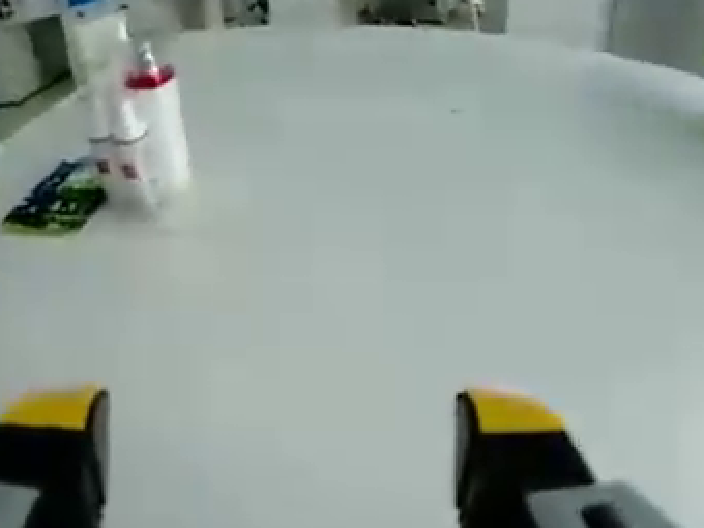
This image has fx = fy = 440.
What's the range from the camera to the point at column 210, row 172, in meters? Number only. 0.432
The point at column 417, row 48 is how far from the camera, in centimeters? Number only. 83.5
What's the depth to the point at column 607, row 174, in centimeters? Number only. 45.5
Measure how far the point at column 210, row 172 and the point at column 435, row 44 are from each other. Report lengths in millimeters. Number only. 685
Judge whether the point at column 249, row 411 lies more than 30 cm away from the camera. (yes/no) No
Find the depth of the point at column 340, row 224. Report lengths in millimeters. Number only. 373
